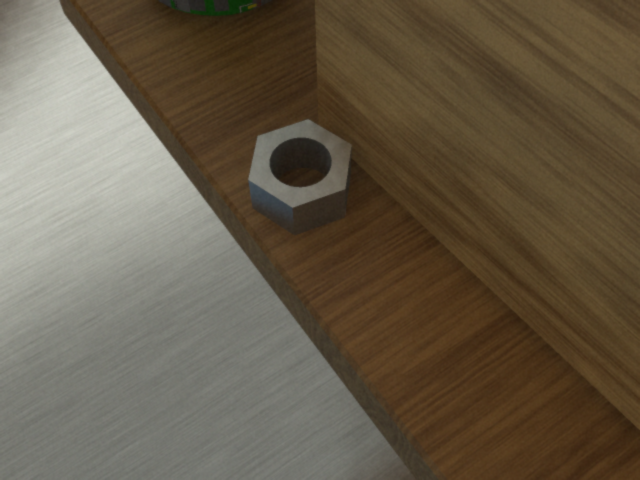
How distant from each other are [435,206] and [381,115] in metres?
0.040

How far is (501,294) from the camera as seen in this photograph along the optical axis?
1.050ft

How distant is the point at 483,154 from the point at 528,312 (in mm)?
69

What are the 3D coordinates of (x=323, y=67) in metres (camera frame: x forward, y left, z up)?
(0.333, -0.001, 0.068)

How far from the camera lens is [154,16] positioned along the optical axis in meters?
0.411

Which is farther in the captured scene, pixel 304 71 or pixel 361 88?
pixel 304 71

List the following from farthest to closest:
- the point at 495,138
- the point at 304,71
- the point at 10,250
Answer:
the point at 10,250
the point at 304,71
the point at 495,138

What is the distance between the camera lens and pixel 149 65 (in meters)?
0.394

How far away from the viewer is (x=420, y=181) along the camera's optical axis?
0.321 metres

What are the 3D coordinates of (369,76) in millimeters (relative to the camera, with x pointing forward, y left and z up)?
(308, -18, 59)

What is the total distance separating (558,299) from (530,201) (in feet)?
0.134

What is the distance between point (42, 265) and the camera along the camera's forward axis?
1.149m

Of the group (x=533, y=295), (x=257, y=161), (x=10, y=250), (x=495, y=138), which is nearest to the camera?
(x=495, y=138)

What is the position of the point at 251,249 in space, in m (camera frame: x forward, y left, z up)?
(0.357, 0.029, -0.004)

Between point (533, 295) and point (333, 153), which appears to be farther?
point (333, 153)

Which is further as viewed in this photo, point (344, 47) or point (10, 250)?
point (10, 250)

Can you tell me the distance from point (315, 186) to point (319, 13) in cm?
6.5

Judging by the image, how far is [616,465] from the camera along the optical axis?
0.291 meters

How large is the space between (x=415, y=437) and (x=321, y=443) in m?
0.735

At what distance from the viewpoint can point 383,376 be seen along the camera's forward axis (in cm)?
31.0

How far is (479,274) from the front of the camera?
1.067ft

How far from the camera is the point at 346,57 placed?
313 millimetres

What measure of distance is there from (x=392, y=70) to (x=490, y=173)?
50 mm
